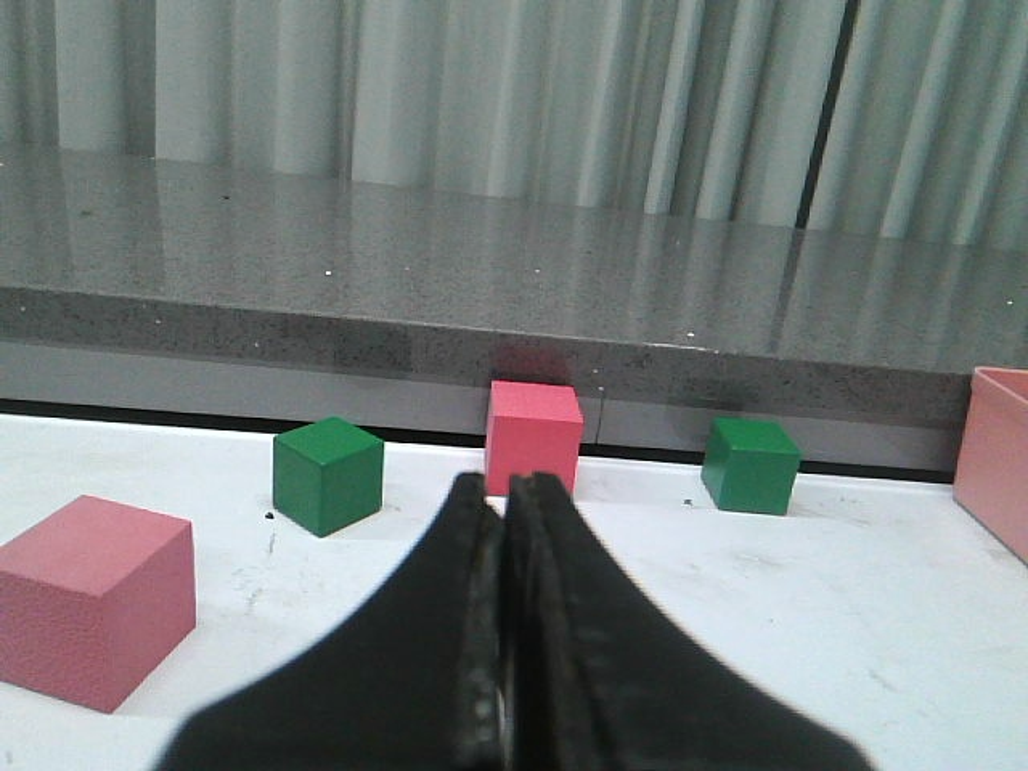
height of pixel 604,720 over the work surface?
21.4 cm
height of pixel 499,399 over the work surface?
5.9 cm
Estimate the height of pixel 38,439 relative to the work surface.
0.0 cm
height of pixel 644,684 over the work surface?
21.2 cm
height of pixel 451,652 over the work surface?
21.1 cm
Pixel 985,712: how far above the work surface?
0.0 cm
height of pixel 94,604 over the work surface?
5.0 cm
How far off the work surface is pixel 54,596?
4.9 cm
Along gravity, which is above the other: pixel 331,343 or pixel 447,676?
Pixel 447,676
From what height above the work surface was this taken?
25.8 cm
